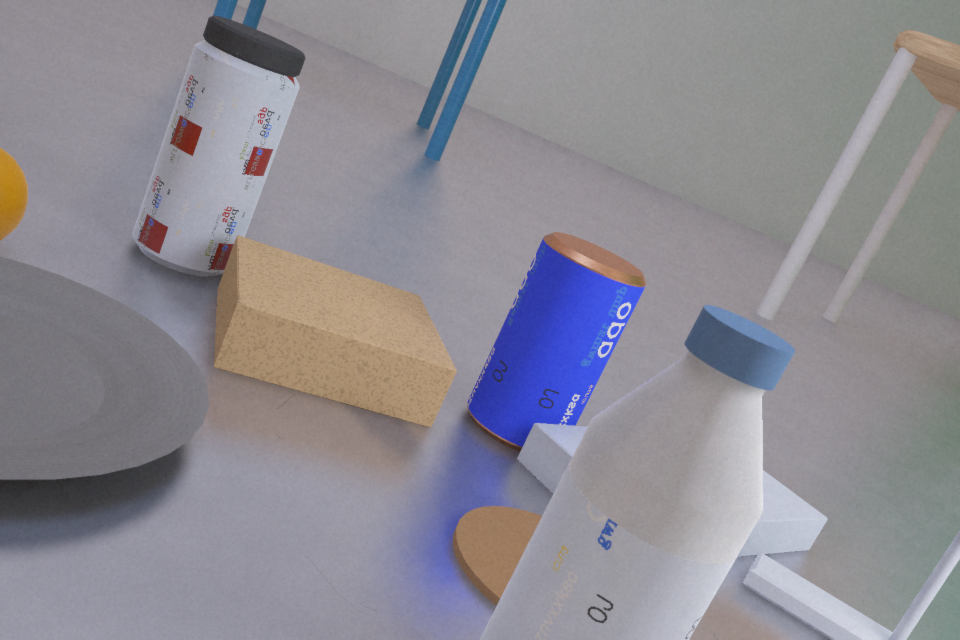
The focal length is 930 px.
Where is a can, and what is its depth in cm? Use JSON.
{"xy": [555, 339], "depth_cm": 52.7}
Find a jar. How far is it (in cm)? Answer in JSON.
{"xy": [217, 147], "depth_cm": 55.9}
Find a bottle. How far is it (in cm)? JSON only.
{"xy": [653, 498], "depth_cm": 26.9}
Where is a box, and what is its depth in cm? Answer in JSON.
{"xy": [329, 334], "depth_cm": 49.1}
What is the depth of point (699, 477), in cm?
26.9
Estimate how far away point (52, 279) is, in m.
0.47
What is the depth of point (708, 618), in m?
0.46
